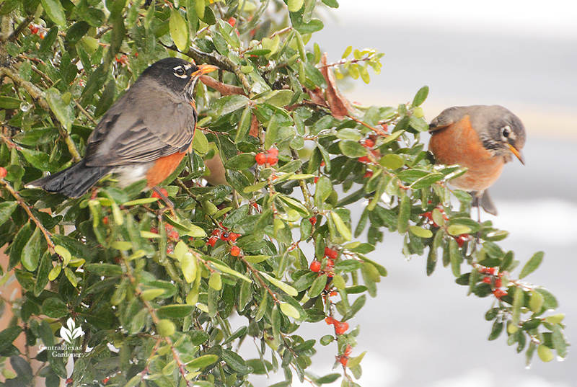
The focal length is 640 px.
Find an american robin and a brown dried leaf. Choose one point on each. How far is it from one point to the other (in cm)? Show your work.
American robin: pixel (138, 132), depth ≈ 65.0 cm
Brown dried leaf: pixel (335, 93), depth ≈ 67.3 cm
Offset in the image plane ≈ 20.5 cm
Depth offset = 67.3 - 65.0 = 2.3 cm
Distance = √(offset in the image plane² + depth offset²) = √(20.5² + 2.3²) = 20.6 cm
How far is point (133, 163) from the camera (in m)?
0.64
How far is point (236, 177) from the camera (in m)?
0.65
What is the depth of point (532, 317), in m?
0.68
